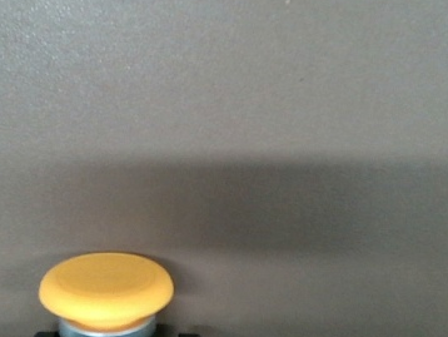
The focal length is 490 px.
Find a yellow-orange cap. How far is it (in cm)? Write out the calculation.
Pixel: (101, 291)
Edges: (39, 292), (172, 292)
Size in the image = 172 - 39 = 133 px
Real size ≈ 3.8 cm
Distance from the camera = focal length × real size / size in the image = 490 × 3.8 / 133 = 14.0 cm
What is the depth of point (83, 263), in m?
0.147
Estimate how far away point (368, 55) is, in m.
0.148
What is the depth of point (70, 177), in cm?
15.6
